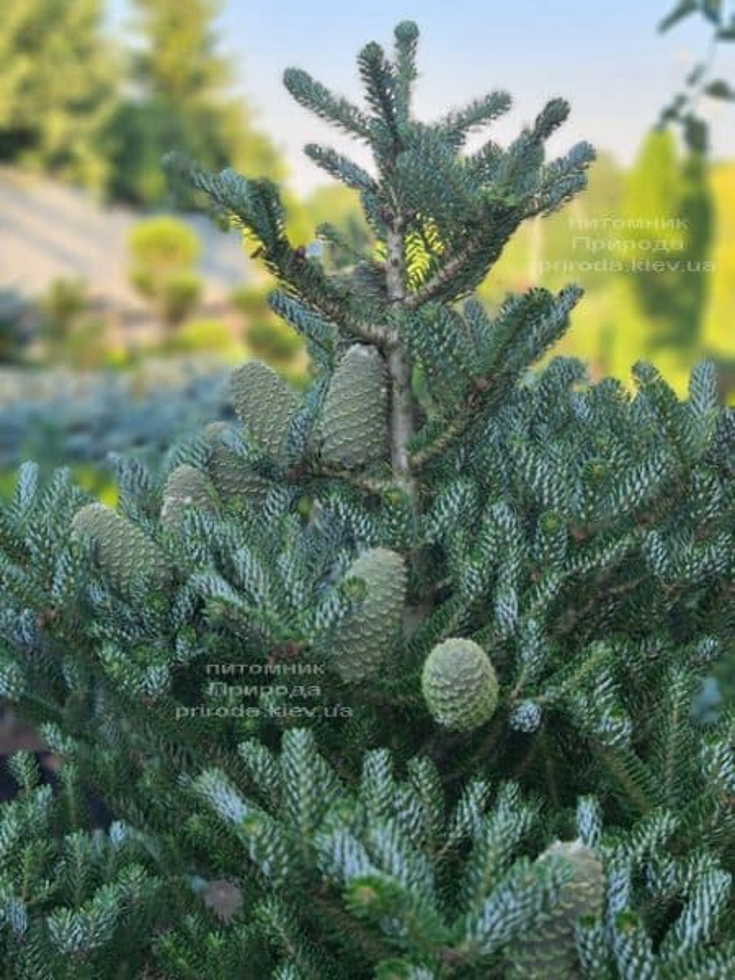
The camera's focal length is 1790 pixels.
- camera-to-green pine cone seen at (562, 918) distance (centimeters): 76.4
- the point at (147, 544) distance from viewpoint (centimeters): 96.9
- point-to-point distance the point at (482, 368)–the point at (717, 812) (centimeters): 24.5
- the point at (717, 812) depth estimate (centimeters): 83.4
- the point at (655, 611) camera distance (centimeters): 94.0
